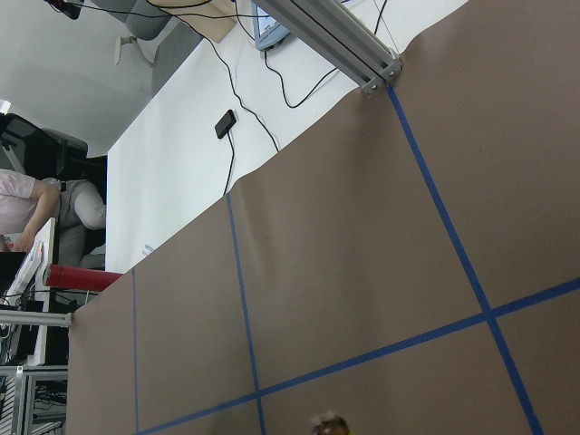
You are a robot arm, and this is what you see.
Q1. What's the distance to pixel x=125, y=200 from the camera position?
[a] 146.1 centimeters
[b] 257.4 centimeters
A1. [a]

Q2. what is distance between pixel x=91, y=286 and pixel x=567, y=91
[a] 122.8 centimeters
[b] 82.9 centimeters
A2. [a]

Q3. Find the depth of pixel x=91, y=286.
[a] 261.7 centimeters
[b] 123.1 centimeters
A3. [b]

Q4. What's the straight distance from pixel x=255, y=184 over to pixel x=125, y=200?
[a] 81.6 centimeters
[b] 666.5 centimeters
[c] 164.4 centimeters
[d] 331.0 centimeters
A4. [a]

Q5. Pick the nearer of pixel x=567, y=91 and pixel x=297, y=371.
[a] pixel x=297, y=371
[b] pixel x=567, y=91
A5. [b]

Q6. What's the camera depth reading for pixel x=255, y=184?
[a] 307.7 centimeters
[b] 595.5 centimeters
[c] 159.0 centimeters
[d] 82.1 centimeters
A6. [d]

